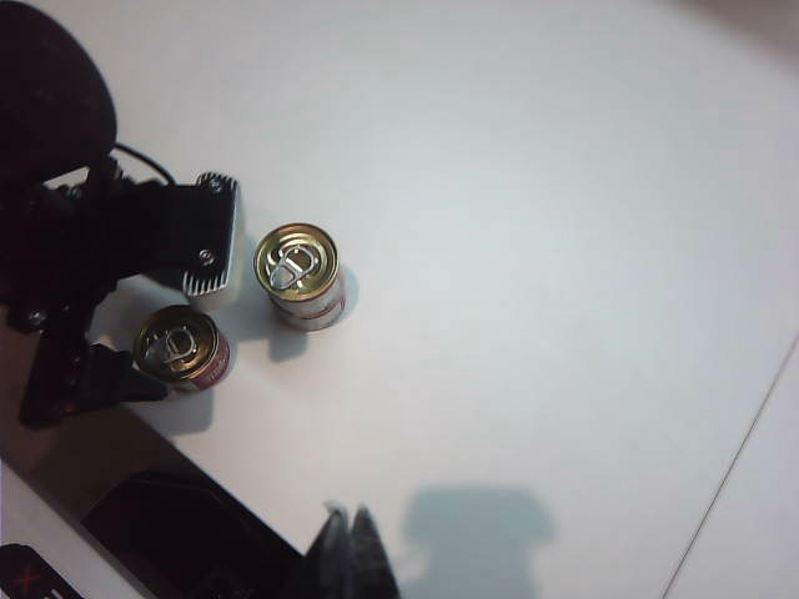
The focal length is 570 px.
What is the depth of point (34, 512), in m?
0.37
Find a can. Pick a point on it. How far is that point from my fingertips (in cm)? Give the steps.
Where the fingertips would meet: pixel (353, 518), depth ≈ 9.6 cm
Can: pixel (181, 348), depth ≈ 37.7 cm
Ahead = object depth - fingertip depth = 37.7 - 9.6 = 28.1 cm
Right of the fingertips ≈ -14.0 cm
Down from the fingertips ≈ -0.3 cm
Total distance = sqrt(ahead^2 + right^2 + down^2) = sqrt(28.1^2 + (-14.0)^2 + (-0.3)^2) = 31.4 cm
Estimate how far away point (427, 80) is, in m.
0.51
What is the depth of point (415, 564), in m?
0.37
